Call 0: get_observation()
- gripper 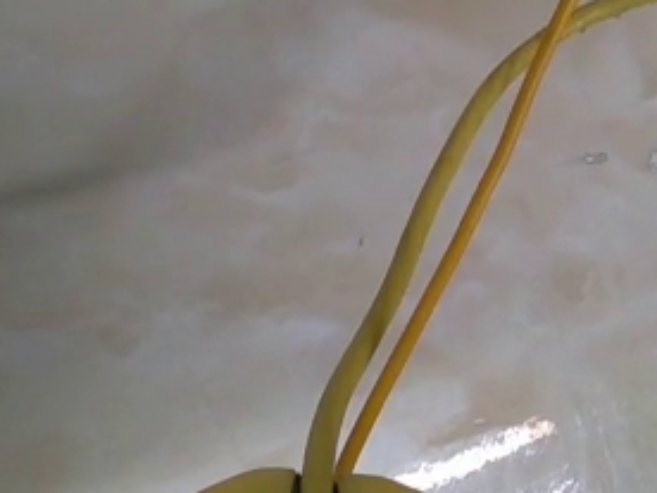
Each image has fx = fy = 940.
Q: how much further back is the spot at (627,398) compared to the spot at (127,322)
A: 1.4 in
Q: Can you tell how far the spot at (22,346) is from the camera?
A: 5.6 in
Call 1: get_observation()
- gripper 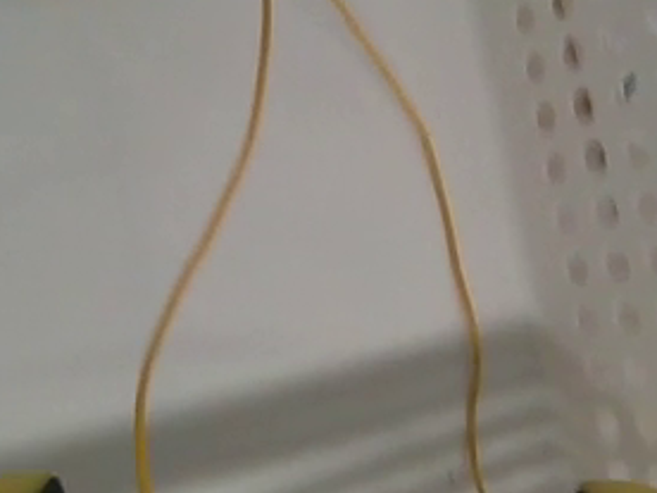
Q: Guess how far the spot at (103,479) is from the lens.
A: 8.8 in
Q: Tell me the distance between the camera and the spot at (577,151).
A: 10.2 in
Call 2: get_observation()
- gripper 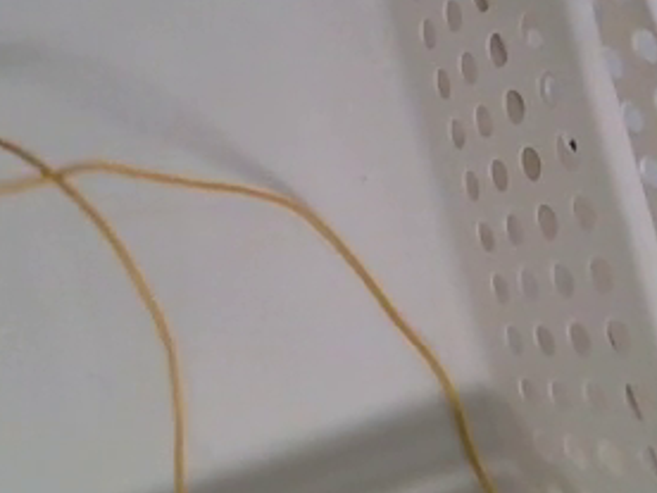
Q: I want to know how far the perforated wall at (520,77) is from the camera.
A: 8.9 in
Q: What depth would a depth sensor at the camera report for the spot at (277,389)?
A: 10.1 in
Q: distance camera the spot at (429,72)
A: 10.4 in
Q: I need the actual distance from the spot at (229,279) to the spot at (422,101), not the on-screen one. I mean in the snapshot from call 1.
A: 3.1 in
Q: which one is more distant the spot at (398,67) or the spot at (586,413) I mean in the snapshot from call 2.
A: the spot at (398,67)
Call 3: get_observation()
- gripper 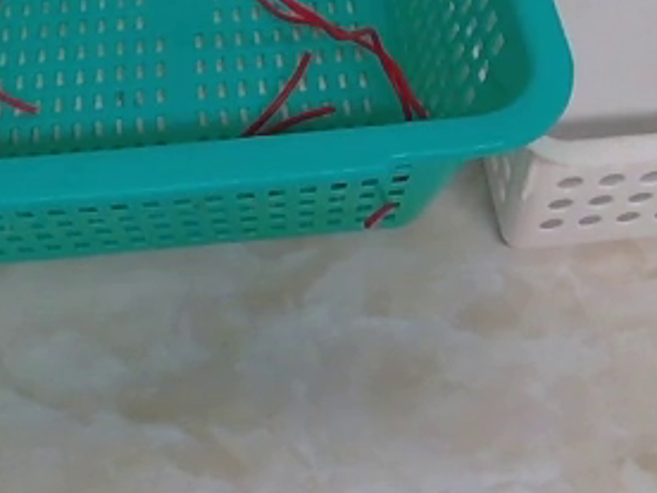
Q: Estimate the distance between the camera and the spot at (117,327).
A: 14.0 in
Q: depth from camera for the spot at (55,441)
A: 13.1 in
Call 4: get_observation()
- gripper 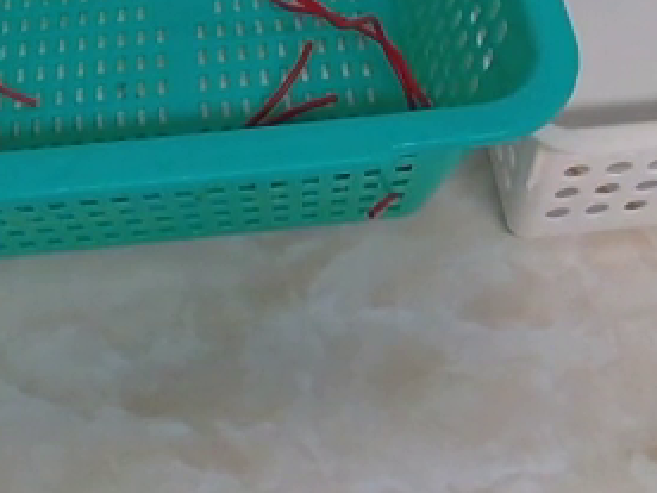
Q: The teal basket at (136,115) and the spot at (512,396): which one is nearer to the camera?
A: the spot at (512,396)
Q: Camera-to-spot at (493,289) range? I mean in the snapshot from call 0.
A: 6.8 in
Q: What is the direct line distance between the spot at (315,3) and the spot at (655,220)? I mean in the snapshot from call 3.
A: 7.4 in
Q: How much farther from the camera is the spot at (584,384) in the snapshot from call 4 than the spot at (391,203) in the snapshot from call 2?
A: 2.7 in
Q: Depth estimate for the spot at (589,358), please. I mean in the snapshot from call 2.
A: 9.0 in
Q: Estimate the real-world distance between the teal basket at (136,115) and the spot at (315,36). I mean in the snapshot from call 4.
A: 3.4 in
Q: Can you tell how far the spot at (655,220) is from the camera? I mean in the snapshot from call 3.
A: 13.6 in
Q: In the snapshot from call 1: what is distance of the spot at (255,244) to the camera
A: 9.6 in
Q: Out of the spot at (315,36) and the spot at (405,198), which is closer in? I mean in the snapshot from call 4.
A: the spot at (405,198)
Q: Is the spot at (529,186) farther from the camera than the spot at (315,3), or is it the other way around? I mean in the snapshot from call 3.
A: the spot at (315,3)
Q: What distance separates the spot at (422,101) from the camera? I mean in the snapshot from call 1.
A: 10.6 in
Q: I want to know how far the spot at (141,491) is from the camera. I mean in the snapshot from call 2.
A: 9.7 in
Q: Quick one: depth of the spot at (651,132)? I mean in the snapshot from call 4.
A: 11.6 in
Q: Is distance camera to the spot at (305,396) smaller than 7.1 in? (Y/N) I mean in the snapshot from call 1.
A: N
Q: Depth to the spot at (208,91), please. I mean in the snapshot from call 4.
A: 15.8 in
